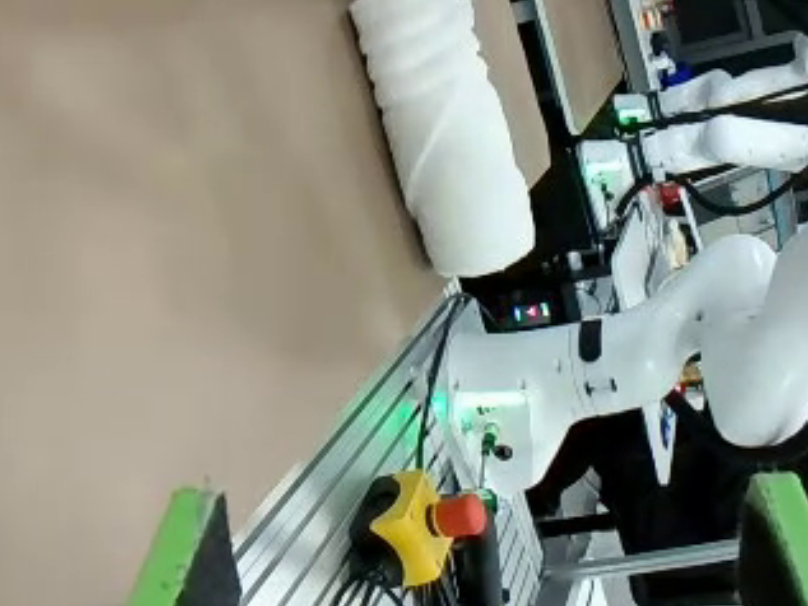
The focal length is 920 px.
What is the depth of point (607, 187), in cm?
218.0
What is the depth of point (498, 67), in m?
1.001
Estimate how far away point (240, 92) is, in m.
0.463
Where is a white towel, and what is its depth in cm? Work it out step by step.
Location: (447, 120)
Edge pixels: (388, 142), (499, 104)
Size in the image = sqrt((499 - 388)**2 + (142 - 104)**2) = 117 px
Actual size ~ 8.0 cm
Depth = focal length * actual size / size in the image = 920 * 8.0 / 117 = 62.9 cm
